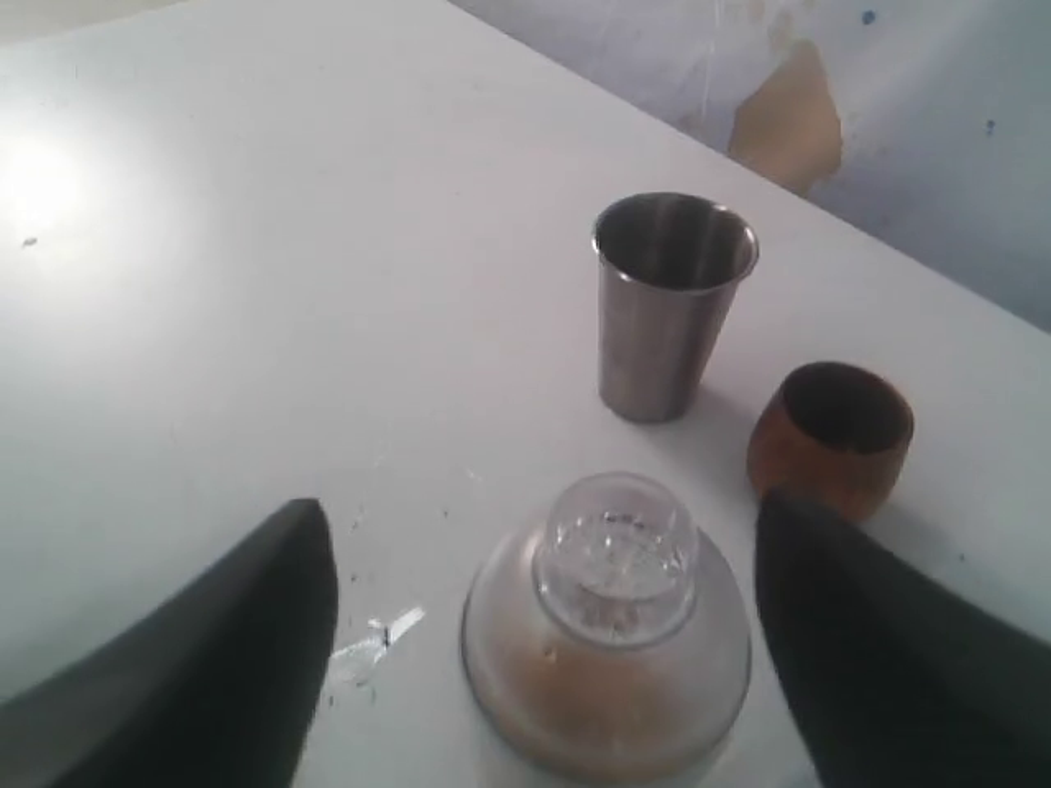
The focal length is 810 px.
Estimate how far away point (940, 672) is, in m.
0.07
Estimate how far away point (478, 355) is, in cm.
53.4
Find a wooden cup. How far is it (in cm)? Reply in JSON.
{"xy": [833, 430], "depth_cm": 44.4}
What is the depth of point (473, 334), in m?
0.55
